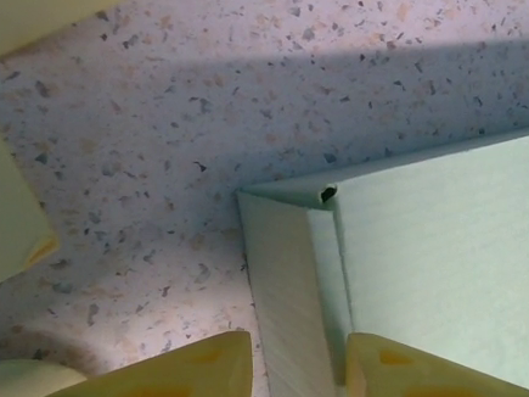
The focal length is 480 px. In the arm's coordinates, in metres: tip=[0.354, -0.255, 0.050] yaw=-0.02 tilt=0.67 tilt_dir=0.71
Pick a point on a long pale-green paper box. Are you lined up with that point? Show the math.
Long pale-green paper box: pixel (496, 255)
Where the gripper would land if it went straight down: (294, 352)
Error right in the picture ≈ 0.053 m
Error up in the picture ≈ 0.016 m
Picture right, in the arm's axes = (cos(yaw), sin(yaw)) = (cos(-0.02), sin(-0.02)) = (1.000, -0.020)
Picture up, in the arm's axes = (-sin(yaw), cos(yaw)) = (0.020, 1.000)
Move = error right × picture right + error up × picture up = 0.053 × (1.000, -0.020) + 0.016 × (0.020, 1.000) = (0.053, 0.015) m
New position = tip + move = (0.354, -0.255) + (0.053, 0.015) = (0.407, -0.240) m
Distance to move = √(0.053² + 0.015²) = 0.055 m
Lined up (within 0.02 m)? 0.055 ≥ 0.02, so no
